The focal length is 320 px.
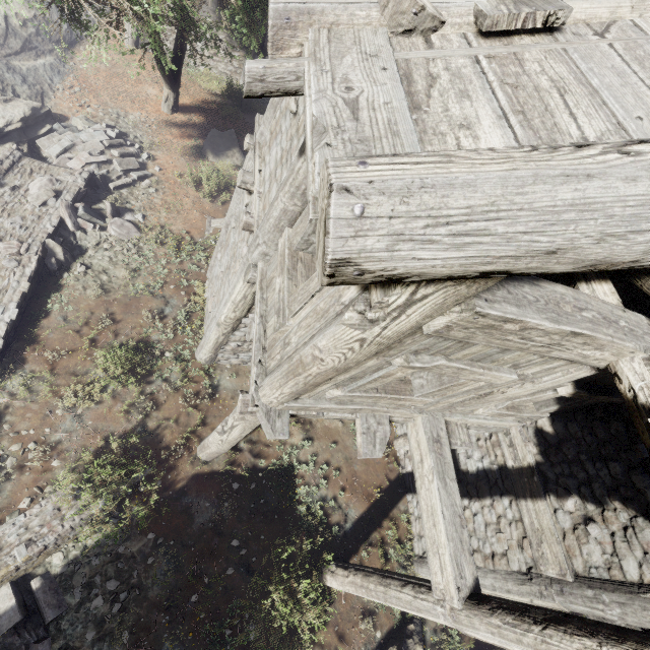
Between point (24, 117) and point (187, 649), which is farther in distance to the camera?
point (24, 117)

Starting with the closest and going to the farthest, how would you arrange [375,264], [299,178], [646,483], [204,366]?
[375,264]
[299,178]
[646,483]
[204,366]

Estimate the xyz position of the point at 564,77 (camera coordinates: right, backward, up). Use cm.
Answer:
(157, -213, 162)

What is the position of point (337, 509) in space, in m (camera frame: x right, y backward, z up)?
(0.29, -7.38, -4.19)

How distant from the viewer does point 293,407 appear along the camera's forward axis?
4008 mm

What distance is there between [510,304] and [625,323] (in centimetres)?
154

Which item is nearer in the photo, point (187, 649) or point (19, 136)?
point (187, 649)

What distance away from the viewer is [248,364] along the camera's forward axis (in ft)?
28.1

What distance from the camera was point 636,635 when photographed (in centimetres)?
267

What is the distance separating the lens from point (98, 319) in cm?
820

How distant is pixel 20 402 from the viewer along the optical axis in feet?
22.6

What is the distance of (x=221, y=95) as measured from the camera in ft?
51.4

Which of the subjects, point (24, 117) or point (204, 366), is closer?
point (204, 366)

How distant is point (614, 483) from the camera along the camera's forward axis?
4.53 meters

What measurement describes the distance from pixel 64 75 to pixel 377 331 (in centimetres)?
1757

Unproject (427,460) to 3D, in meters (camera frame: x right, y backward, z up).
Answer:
(1.46, -4.65, -1.94)

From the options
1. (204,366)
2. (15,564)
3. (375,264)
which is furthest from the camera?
(204,366)

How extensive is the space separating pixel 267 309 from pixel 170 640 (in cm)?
610

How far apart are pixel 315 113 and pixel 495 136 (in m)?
1.06

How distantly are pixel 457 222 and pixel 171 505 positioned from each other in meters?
7.61

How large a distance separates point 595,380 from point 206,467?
7.04 m

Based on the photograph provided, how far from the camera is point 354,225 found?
128 cm

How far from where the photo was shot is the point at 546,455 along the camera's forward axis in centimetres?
536
